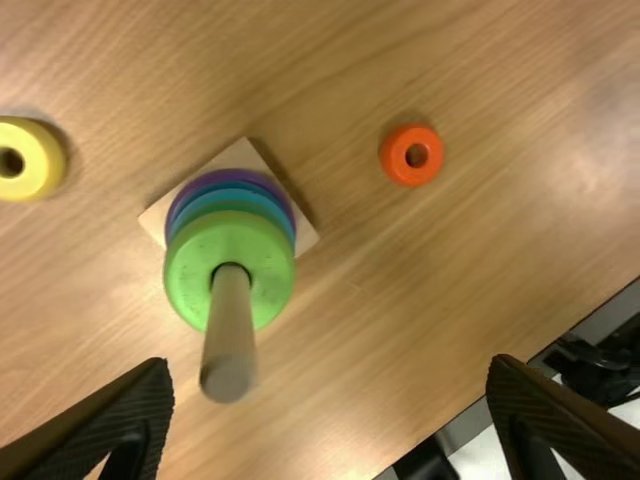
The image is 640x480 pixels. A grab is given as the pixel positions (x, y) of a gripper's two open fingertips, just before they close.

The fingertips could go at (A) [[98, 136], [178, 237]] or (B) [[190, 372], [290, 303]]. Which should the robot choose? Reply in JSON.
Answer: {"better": "B", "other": "finger_hits_object"}

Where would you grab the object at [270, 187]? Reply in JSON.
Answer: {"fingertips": [[170, 330], [287, 328]]}

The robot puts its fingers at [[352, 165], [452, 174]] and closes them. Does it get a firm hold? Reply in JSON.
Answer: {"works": true}

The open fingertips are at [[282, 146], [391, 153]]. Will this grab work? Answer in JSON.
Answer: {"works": false, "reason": "finger_hits_object"}

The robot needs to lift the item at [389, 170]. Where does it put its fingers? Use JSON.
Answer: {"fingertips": [[398, 198], [413, 110]]}

